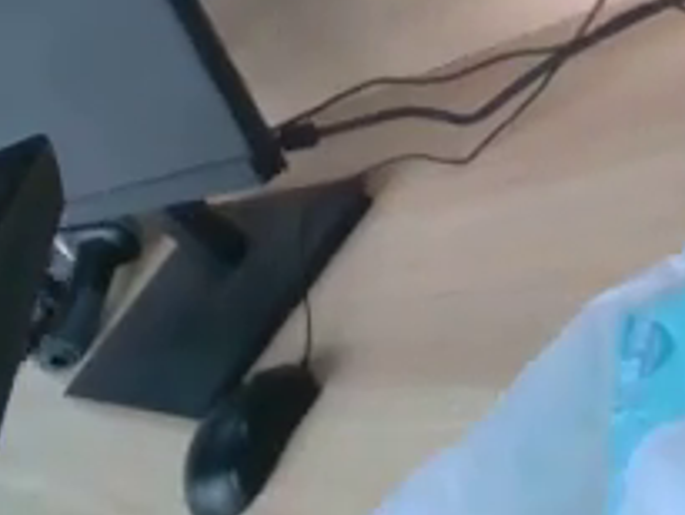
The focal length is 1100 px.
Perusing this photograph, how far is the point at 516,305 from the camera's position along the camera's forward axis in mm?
447

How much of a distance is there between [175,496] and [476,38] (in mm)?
332

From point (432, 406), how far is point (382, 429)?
2.7 centimetres

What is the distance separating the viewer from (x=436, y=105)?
2.193 feet

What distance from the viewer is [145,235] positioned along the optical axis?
0.890m

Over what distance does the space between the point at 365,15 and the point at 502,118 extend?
18.3cm

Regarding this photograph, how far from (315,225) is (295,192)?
0.065 metres

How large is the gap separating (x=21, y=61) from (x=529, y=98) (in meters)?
0.268

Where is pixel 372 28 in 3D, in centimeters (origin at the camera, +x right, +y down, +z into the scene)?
(2.2, -15.3, 73.4)

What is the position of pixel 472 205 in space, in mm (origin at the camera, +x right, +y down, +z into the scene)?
(64, -25, 531)

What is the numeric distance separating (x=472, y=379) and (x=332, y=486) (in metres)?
0.072

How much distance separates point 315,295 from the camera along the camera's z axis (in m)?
0.599

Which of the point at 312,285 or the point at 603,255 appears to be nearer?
the point at 603,255

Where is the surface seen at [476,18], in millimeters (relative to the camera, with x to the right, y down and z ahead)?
(84, -147, 673)

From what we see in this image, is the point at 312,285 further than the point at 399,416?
Yes

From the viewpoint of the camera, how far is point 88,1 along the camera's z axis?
503mm

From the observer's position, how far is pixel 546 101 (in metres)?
0.557

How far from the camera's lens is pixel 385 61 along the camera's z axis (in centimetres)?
75.0

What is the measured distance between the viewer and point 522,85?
1.945ft

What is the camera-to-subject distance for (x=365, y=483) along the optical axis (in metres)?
0.435
